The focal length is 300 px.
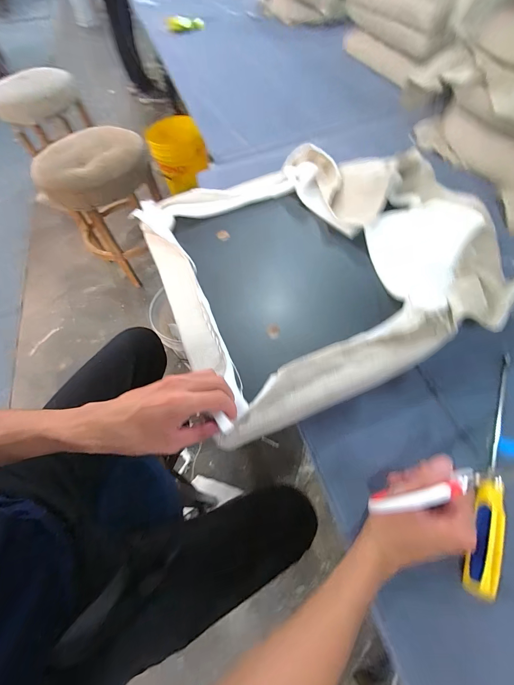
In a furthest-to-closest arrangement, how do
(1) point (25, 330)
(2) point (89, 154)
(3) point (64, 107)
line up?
1. (3) point (64, 107)
2. (1) point (25, 330)
3. (2) point (89, 154)

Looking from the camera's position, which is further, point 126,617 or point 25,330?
point 25,330

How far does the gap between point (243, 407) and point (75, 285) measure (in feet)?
5.415

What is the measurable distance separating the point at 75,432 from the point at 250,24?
68.01 inches

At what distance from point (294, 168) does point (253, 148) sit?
29.9 cm

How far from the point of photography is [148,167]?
123.2 centimetres

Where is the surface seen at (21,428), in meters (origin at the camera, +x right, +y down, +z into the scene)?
(-0.231, 0.084, 0.298)

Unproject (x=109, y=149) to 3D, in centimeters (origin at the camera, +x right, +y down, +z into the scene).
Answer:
(-60.4, -79.4, 124.3)

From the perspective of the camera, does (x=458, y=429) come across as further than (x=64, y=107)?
No

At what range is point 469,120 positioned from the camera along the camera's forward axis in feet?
1.959

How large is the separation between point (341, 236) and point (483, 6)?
1.805 feet

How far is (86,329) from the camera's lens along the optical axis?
148.9 cm

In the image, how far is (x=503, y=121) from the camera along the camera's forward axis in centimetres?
53.8

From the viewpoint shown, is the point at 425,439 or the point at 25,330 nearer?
the point at 425,439

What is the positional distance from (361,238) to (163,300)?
0.825m

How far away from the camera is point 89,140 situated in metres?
1.275

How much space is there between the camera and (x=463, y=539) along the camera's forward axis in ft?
0.922

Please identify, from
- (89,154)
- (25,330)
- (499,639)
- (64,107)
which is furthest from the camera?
(64,107)

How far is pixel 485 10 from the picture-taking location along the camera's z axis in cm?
56.2

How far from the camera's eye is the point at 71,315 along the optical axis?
154.6 centimetres

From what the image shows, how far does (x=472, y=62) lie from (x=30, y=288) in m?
1.969

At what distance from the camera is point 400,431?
0.396 metres

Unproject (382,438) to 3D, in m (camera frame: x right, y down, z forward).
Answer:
(0.166, 0.126, 0.396)
